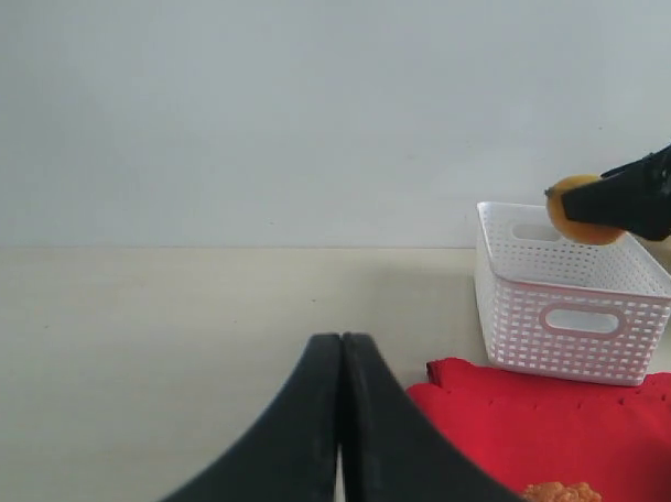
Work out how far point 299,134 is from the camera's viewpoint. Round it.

26 in or so.

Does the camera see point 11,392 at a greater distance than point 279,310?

no

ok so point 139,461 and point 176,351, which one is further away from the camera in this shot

It would be point 176,351.

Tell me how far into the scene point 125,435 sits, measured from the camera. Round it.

I'd say 17 in.

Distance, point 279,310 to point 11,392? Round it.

Just about 10 in.

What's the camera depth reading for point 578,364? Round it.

It's 18 in away.

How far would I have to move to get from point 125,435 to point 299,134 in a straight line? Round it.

Around 15 in.

